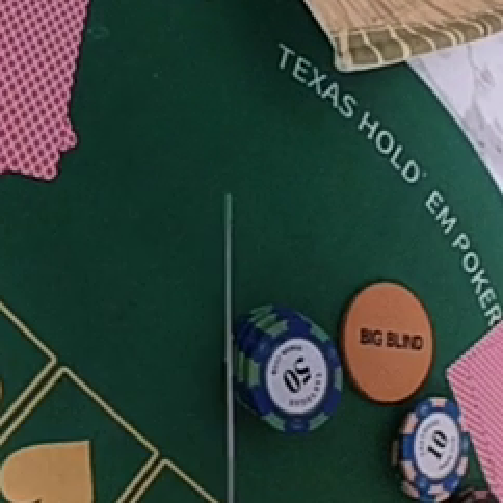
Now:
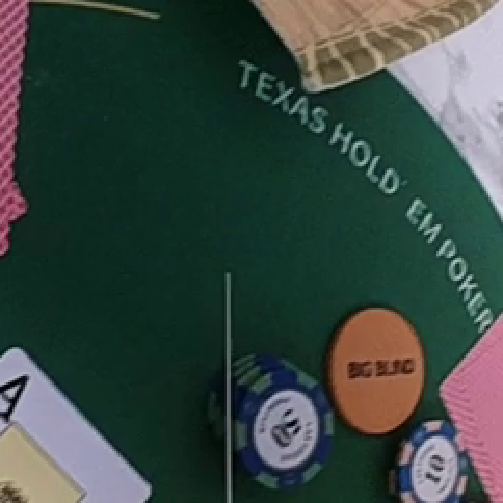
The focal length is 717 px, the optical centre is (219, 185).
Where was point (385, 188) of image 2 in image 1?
[406, 176]
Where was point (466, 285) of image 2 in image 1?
[478, 279]
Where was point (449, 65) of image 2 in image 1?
[475, 76]
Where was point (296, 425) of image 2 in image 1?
[306, 373]
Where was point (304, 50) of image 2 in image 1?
[338, 34]
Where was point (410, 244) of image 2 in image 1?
[427, 231]
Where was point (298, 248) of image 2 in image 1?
[321, 216]
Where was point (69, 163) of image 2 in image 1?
[119, 109]
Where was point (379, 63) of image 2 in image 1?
[405, 54]
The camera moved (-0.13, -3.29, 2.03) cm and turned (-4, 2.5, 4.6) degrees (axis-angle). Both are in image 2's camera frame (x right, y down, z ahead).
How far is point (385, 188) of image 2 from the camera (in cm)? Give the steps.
Match in image 1: (406, 176)
Lens distortion: small
Without the rotation = (406, 176) rotated by (4, -2.5, -4.6) degrees = (370, 113)
Shift in y = 113 − 188 = -75 px
Pixels from centre = 113 − 185 = -72 px
Depth = (focal length × move down − pixels from centre × move ahead) / shift = (717 × (-3.29) − (-72) × 2.03) / (-75) = (-2358.93 − (-146.16)) / (-75) = -2212.77 / (-75) = 29.5 cm
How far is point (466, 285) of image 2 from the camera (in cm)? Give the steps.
Match in image 1: (478, 279)
Lens distortion: too large to triangulate
Depth ≈ 30.6 cm
